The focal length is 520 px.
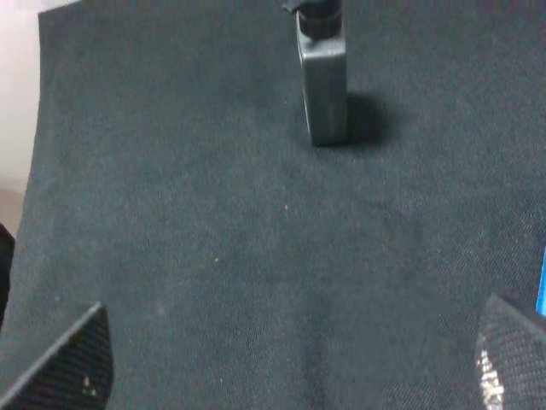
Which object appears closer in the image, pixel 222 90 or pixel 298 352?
pixel 298 352

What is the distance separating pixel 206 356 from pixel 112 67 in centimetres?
33.0

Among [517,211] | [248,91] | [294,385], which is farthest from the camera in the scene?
[248,91]

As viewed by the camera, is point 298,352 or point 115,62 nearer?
point 298,352

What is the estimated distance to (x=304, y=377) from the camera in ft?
1.147

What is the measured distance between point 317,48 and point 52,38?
353 millimetres

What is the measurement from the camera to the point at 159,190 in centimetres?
45.0

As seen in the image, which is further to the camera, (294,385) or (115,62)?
(115,62)

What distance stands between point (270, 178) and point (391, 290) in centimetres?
13.8

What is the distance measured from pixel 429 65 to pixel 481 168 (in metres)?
0.125

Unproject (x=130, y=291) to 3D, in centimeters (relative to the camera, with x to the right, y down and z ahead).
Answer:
(-10.9, 6.9, 40.0)

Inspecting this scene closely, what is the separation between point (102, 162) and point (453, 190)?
306mm

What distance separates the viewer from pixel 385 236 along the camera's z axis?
400 millimetres

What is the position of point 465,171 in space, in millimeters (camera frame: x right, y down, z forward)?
(156, -25, 423)

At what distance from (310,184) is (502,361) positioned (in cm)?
33.4

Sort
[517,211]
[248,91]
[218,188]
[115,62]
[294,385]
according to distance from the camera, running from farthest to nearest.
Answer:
1. [115,62]
2. [248,91]
3. [218,188]
4. [517,211]
5. [294,385]

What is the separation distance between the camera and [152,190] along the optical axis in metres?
0.452

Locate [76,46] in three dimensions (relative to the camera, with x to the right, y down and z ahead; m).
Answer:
(-0.214, -0.169, 0.571)

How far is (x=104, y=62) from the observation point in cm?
55.1

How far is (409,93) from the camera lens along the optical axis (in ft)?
1.562

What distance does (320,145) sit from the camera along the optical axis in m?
0.455

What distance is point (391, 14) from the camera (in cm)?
53.7

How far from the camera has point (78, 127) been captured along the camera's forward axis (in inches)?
19.83
